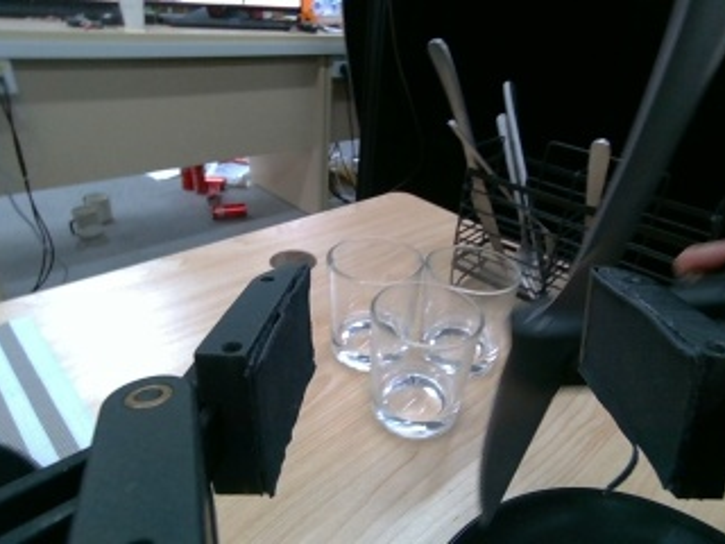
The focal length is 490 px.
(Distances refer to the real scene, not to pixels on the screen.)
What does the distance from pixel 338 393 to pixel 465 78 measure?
4.291 feet

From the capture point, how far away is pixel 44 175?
144.9cm

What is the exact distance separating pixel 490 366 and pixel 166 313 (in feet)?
0.92

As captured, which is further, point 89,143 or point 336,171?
point 336,171

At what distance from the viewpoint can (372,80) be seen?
152.9 centimetres

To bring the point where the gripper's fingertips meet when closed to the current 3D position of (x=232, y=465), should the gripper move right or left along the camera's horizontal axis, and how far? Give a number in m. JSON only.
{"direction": "left", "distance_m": 0.039}

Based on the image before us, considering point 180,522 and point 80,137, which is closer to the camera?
point 180,522

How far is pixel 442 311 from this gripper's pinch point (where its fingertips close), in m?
0.24

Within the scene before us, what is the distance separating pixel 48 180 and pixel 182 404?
1.66 m

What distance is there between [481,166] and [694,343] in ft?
1.22

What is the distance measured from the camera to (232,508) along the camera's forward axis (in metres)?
0.28

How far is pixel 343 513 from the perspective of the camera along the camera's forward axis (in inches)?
11.22

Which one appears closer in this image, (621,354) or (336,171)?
(621,354)

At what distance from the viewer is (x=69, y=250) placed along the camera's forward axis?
1.84 metres

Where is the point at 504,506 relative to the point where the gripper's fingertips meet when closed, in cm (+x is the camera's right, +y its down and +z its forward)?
(5.4, 11.4, 13.6)

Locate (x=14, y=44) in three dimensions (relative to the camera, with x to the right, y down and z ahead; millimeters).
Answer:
(-850, -561, 1279)

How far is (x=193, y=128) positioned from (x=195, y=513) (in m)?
1.78

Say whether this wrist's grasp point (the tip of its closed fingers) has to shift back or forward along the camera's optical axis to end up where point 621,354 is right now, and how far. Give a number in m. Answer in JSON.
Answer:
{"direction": "back", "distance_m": 0.028}

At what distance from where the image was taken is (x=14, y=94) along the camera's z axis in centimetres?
132.6

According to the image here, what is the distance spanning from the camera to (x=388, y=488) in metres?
0.30

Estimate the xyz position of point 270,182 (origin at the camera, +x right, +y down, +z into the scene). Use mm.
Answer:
(-434, -431, 2416)

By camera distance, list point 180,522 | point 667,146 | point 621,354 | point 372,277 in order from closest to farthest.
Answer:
point 180,522 < point 621,354 < point 667,146 < point 372,277

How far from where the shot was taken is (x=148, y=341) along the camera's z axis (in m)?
0.41

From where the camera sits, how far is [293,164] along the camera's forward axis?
223.1cm

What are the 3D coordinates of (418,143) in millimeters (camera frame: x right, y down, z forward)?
(194, -439, 1678)

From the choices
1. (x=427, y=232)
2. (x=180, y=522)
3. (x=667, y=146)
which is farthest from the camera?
(x=427, y=232)

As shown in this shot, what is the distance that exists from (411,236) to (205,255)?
236 mm
